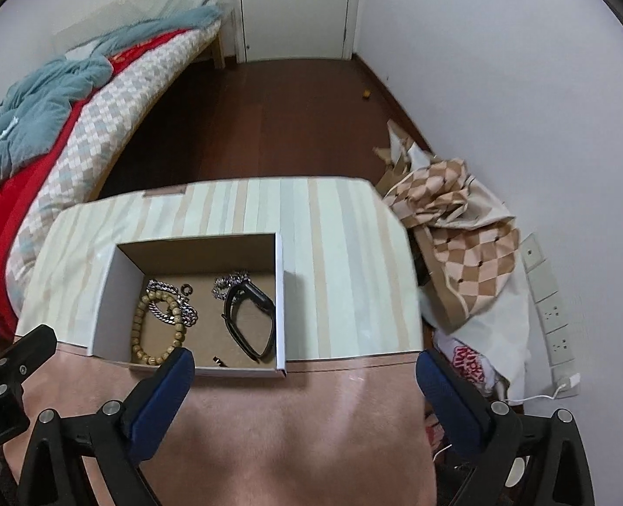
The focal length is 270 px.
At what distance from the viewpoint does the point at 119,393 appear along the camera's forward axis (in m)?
0.203

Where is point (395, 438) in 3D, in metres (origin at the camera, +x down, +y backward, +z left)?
(0.174, -0.202, -0.081)

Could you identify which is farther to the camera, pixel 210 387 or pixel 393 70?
pixel 393 70

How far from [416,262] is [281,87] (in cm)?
135.9

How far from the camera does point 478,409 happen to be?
6.2 centimetres

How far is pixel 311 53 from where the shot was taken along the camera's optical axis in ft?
5.677

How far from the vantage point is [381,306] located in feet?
0.894

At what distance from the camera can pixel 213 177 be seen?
98.2cm

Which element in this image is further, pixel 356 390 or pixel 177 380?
pixel 356 390

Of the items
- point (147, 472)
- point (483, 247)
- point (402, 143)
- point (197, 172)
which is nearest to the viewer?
point (147, 472)

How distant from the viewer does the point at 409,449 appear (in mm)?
196

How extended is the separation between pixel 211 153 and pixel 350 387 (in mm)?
1104

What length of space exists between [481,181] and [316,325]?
2.595 feet

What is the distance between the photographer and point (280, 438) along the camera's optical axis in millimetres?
200

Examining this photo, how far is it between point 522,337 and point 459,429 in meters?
0.643

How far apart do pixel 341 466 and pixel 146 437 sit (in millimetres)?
205

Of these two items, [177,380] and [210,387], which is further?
[210,387]

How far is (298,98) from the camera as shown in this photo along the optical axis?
1.337 meters

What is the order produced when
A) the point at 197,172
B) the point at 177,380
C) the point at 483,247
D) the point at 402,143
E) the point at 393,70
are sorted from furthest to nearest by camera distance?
1. the point at 393,70
2. the point at 197,172
3. the point at 402,143
4. the point at 483,247
5. the point at 177,380

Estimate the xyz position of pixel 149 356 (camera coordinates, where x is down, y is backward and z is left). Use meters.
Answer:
(0.104, -0.226, 0.168)

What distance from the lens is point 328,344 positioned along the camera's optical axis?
0.250 meters

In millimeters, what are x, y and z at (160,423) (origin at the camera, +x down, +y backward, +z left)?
(56, -67, 51)

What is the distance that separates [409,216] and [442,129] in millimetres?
624
